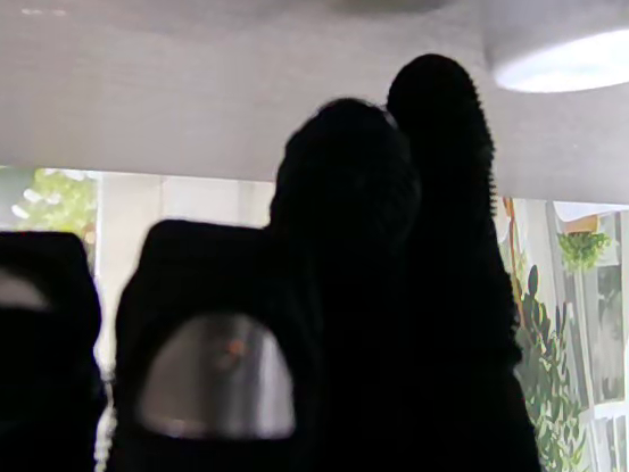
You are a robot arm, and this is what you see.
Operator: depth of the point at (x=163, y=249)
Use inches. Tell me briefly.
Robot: Somewhere near 2.6 in.
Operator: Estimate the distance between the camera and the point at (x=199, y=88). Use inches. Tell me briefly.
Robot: 6.4 in from the camera.
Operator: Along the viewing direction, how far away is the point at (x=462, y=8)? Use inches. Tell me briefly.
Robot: Somewhere near 4.2 in.
